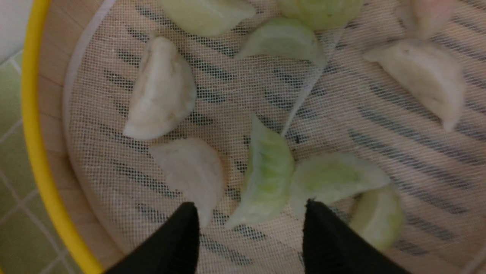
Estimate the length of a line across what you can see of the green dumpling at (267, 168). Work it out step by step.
Actual span ~ 4.7 cm
Edges: (254, 224), (277, 132)
Span in the image = sqrt((277 - 254)**2 + (224 - 132)**2) = 95 px
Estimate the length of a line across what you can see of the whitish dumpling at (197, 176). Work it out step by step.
Actual span ~ 3.8 cm
Edges: (169, 141), (218, 202)
Span in the image = sqrt((218 - 169)**2 + (202 - 141)**2) = 78 px
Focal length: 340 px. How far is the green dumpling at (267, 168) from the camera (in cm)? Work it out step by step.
Distance from the camera = focal length * actual span / span in the image = 340 * 4.7 / 95 = 16.8 cm
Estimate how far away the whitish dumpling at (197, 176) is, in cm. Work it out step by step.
Distance from the camera = focal length * actual span / span in the image = 340 * 3.8 / 78 = 16.6 cm
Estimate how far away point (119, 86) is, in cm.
16.9
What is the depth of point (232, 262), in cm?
16.1
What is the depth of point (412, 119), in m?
0.176
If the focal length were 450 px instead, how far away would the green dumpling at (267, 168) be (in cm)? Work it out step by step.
Distance from the camera = focal length * actual span / span in the image = 450 * 4.7 / 95 = 22.3 cm
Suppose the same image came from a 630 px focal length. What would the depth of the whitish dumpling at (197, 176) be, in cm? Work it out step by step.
Distance from the camera = focal length * actual span / span in the image = 630 * 3.8 / 78 = 30.7 cm
